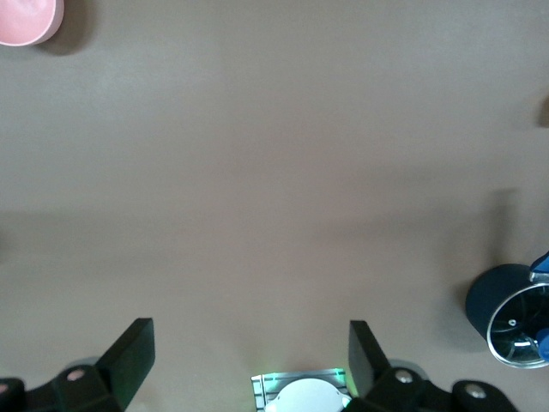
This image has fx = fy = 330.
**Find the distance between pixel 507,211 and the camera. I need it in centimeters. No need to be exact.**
59cm

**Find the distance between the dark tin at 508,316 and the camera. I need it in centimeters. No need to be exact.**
57cm

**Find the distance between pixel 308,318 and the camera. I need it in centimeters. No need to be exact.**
65cm

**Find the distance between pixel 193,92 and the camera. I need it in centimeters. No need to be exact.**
52cm

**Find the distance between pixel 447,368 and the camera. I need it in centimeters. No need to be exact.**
70cm

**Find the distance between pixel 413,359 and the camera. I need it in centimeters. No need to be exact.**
69cm

